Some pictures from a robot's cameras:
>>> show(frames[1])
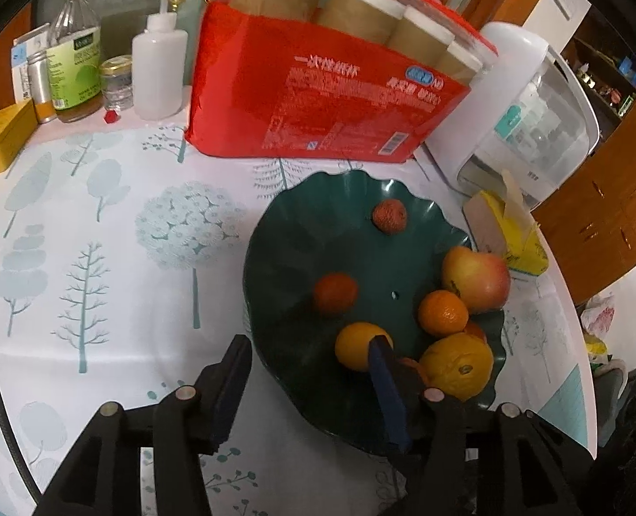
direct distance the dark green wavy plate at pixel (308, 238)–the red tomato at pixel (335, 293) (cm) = 5.6
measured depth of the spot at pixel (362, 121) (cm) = 24.0
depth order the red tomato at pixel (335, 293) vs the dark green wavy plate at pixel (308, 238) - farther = dark green wavy plate
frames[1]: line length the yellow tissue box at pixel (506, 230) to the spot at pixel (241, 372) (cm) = 32.2
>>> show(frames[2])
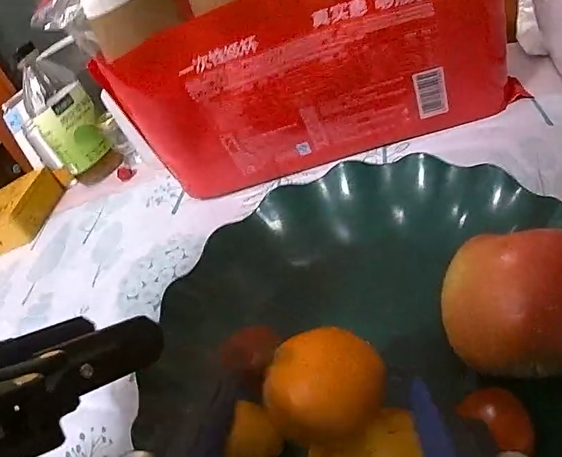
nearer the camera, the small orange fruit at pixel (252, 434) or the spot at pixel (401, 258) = small orange fruit at pixel (252, 434)
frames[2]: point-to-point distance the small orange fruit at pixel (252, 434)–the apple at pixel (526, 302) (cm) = 11.8
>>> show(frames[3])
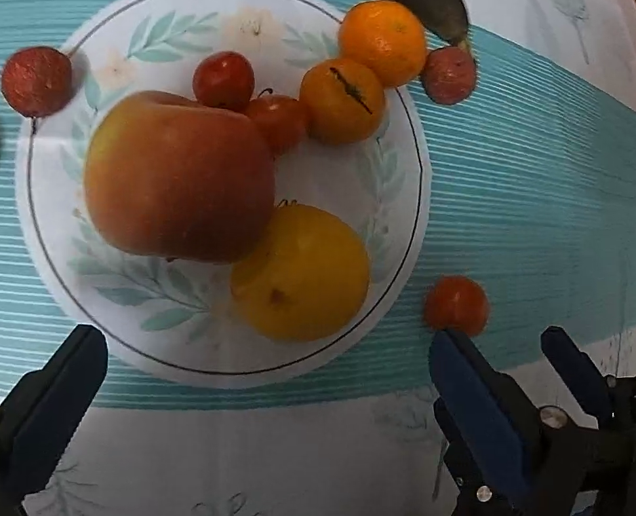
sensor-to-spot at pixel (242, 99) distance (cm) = 15.6
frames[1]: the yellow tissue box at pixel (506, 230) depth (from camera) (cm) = 27.0
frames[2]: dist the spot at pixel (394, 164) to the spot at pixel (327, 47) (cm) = 8.5
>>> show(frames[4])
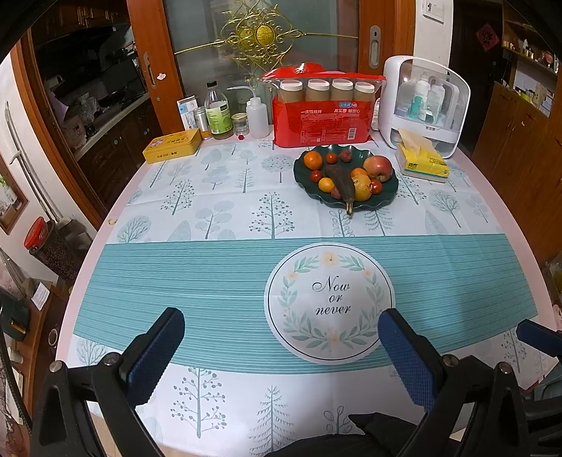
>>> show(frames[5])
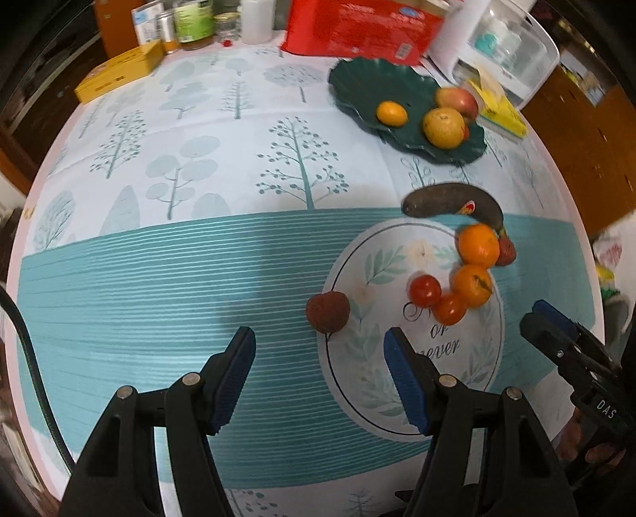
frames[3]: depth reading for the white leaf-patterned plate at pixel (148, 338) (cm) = 16.0
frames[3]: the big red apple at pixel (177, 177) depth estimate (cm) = 10.9
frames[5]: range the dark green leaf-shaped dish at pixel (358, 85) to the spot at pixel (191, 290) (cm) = 33.0
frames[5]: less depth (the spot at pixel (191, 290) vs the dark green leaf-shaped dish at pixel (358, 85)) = spot at pixel (191, 290)
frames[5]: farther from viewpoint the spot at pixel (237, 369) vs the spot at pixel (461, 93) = spot at pixel (461, 93)
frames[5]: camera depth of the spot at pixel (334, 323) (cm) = 16.0
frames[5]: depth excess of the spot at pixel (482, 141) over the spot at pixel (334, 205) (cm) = 4.5
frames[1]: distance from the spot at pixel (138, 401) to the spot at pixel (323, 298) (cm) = 13.3
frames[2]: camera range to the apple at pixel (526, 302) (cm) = 12.2
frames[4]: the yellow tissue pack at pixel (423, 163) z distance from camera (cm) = 48.7
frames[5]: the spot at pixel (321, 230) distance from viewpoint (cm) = 20.3
